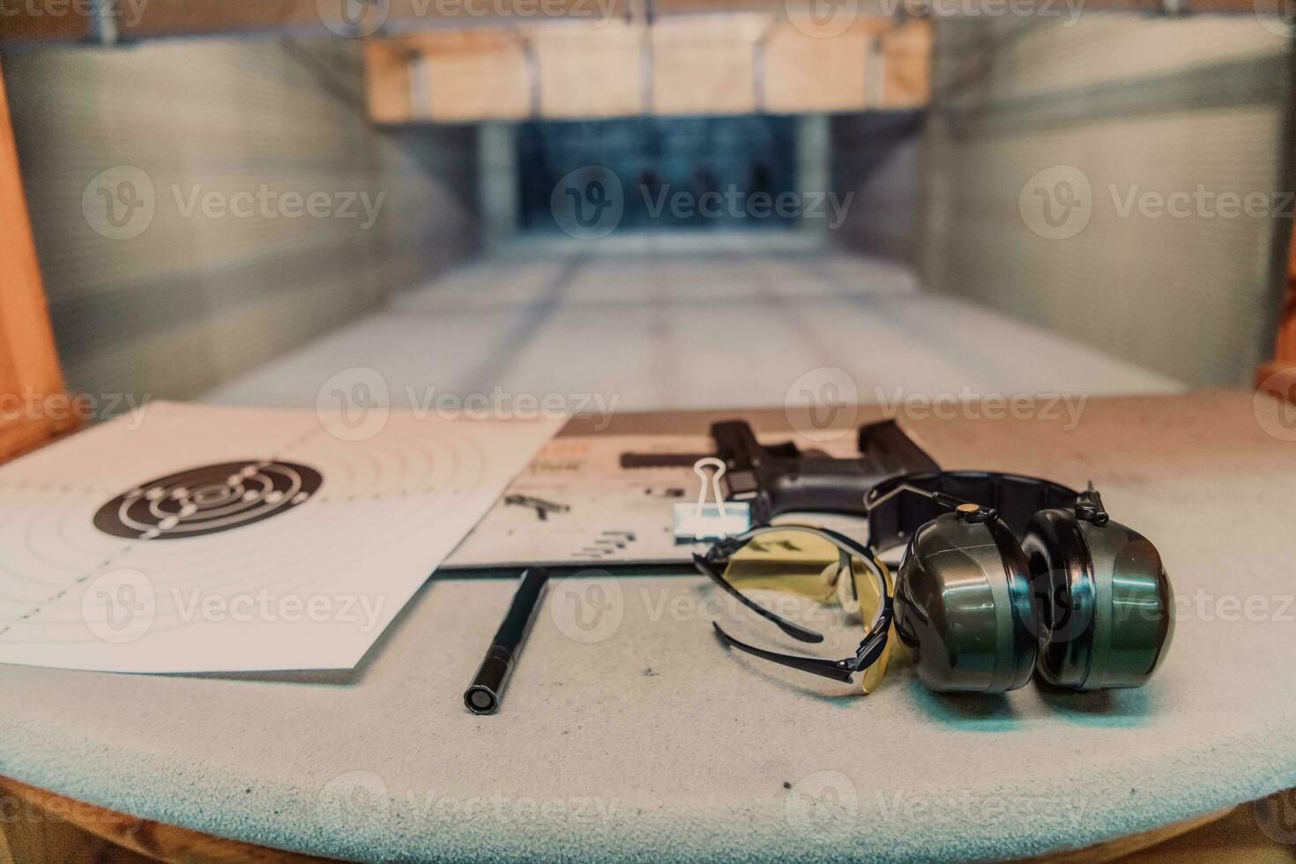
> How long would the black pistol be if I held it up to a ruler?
Roughly 20.9 centimeters.
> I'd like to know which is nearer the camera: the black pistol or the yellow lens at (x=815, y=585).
The yellow lens.
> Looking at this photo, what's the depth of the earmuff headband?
Roughly 70.6 centimeters.
